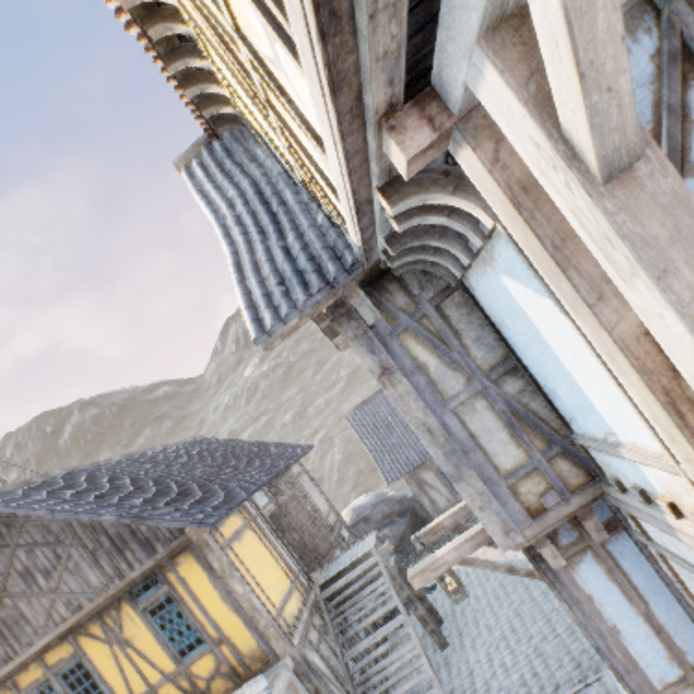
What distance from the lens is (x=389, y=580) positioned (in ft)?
42.6

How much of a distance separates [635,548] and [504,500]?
167 centimetres

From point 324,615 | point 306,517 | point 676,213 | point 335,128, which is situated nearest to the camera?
point 676,213

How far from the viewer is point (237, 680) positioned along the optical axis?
34.9ft

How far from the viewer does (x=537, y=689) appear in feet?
32.8

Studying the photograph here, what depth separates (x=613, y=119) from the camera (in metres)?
1.85

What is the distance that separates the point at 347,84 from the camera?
228 centimetres

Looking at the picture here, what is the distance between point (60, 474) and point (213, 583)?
504 centimetres

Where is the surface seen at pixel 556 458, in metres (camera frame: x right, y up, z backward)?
(1.97, -1.07, -5.49)

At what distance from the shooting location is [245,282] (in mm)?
5987

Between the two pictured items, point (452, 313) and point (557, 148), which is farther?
point (452, 313)

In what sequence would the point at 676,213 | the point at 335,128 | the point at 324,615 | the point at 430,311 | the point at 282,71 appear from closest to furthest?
the point at 676,213, the point at 335,128, the point at 282,71, the point at 430,311, the point at 324,615

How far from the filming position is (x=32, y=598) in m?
10.8

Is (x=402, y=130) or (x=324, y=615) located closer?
(x=402, y=130)

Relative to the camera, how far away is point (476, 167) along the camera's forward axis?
2.70m

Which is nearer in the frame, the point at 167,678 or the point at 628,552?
the point at 628,552

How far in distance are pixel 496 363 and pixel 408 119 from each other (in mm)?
3358

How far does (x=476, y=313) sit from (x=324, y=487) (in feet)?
176

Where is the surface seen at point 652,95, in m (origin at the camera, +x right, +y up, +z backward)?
(1.44, 1.16, -2.96)

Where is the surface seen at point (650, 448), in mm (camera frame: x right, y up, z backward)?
(1894, -652, -3640)

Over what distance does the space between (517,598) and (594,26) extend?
14326mm

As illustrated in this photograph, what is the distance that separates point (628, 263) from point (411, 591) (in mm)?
14882

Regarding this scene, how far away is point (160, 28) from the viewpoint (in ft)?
18.5
